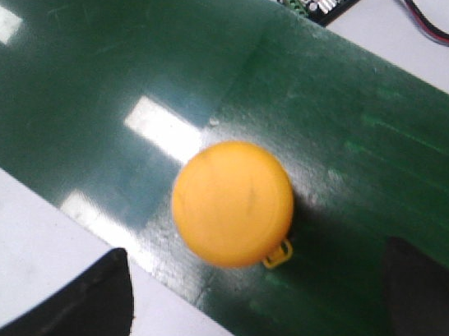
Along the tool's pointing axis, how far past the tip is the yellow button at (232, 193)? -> 1.8 centimetres
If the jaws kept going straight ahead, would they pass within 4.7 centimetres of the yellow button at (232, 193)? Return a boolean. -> true
